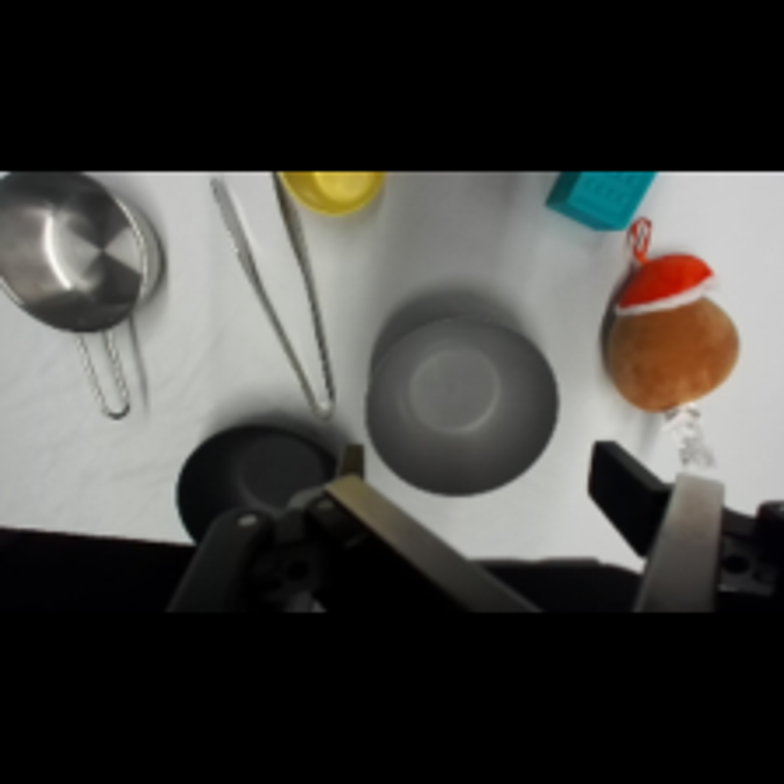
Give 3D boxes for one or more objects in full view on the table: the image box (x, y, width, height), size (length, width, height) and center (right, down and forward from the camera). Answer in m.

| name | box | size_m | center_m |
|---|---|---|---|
| brown plush toy | [606, 220, 132, 193] | [0.157, 0.091, 0.078] | [0.246, -0.065, 0.378] |
| gray bowl | [368, 318, 192, 179] | [0.172, 0.170, 0.051] | [0.064, 0.015, 0.419] |

